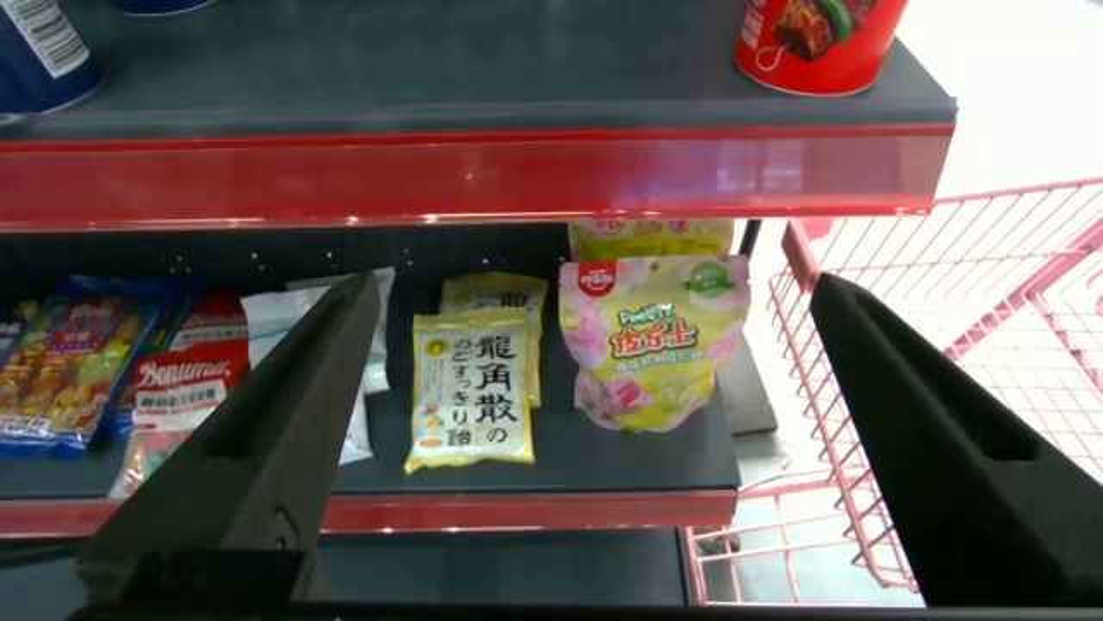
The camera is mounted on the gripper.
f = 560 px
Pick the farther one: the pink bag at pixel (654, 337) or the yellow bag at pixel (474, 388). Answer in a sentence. Given the pink bag at pixel (654, 337) and the yellow bag at pixel (474, 388), the farther one from the lens is the yellow bag.
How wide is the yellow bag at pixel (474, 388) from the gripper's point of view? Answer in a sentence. Measured across, the yellow bag at pixel (474, 388) comes to 0.141 m.
